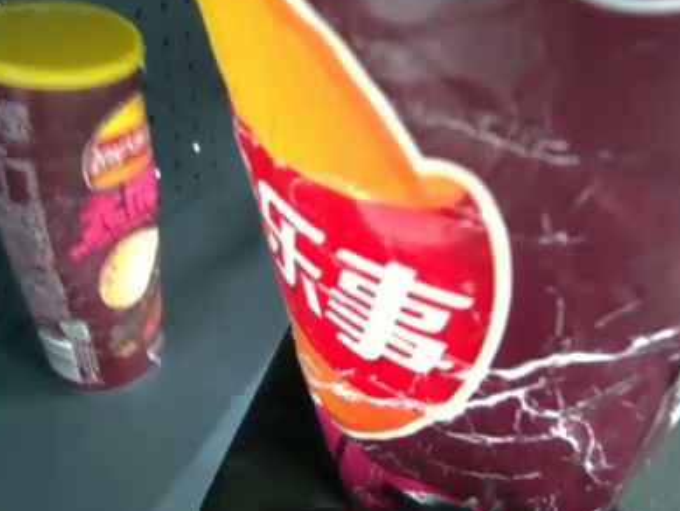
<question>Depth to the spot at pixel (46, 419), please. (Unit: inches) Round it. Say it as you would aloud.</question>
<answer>twelve inches</answer>
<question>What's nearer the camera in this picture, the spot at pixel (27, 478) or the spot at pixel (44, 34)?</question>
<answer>the spot at pixel (44, 34)</answer>
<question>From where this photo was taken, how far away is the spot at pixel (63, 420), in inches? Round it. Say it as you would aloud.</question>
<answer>twelve inches</answer>
